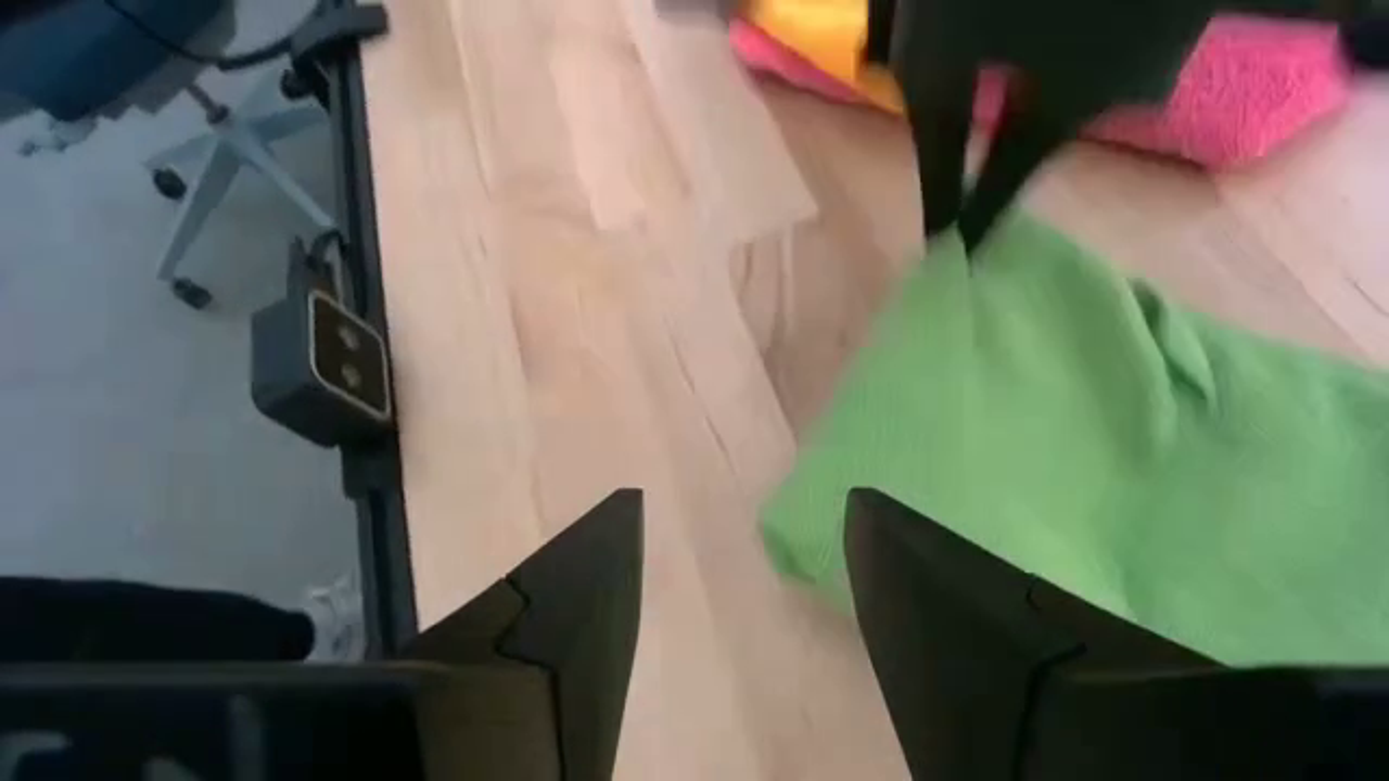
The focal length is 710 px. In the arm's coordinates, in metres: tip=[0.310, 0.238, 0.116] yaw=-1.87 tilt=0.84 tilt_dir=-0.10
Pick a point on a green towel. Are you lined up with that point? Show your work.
Green towel: pixel (1042, 434)
Spot straight below the gripper: (812, 630)
Offset right in the picture ≈ 0.080 m
Offset up in the picture ≈ 0.060 m
Picture right, in the arm's axes = (cos(yaw), sin(yaw)) = (cos(-1.87), sin(-1.87)) = (-0.295, -0.956)
Picture up, in the arm's axes = (-sin(yaw), cos(yaw)) = (0.956, -0.295)
Move = offset right × picture right + offset up × picture up = 0.080 × (-0.295, -0.956) + 0.060 × (0.956, -0.295) = (0.034, -0.094) m
Target = tip + move = (0.310, 0.238) + (0.034, -0.094) = (0.344, 0.144) m
Length of the move = √(0.034² + (-0.094)²) = 0.100 m
Lined up (within 0.02 m)? 0.100 ≥ 0.02, so no
